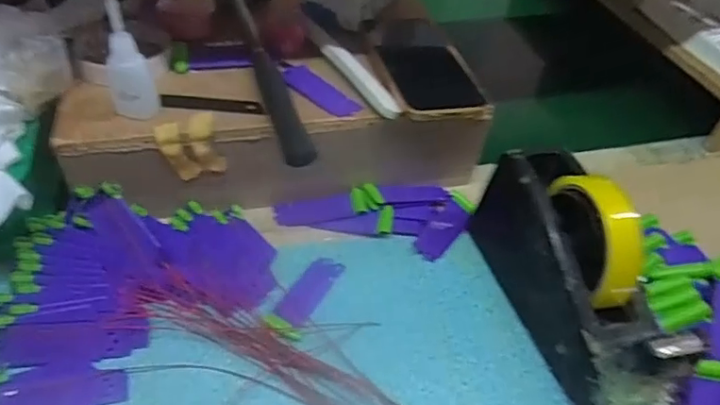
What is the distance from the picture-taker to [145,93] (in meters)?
0.410

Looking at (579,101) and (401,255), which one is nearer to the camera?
(401,255)

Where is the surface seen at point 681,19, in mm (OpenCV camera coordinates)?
(366, -209, 657)

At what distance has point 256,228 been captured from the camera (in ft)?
1.521

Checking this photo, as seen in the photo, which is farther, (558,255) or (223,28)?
(223,28)

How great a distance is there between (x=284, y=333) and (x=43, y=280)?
177mm

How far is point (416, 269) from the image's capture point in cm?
45.5

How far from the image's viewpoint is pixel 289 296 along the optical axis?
424 millimetres

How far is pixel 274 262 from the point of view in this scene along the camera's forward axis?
0.443 m

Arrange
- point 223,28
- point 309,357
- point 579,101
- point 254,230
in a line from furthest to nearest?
point 579,101 > point 223,28 > point 254,230 > point 309,357

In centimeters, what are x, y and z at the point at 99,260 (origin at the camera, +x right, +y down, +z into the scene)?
(-19.2, 4.3, 39.9)

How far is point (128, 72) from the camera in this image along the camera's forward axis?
39.8 centimetres

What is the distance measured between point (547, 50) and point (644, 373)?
2.193 ft

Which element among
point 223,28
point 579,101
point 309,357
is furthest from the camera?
point 579,101

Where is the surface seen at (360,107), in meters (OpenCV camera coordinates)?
(0.000, -0.078, 0.452)

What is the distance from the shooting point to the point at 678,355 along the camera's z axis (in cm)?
33.0

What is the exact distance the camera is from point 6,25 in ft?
1.289

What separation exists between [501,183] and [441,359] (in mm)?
144

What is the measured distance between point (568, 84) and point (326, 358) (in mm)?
667

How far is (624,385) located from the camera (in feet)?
1.129

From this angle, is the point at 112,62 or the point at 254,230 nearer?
the point at 112,62

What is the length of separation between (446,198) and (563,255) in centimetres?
14.1

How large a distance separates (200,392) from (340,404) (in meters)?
0.094
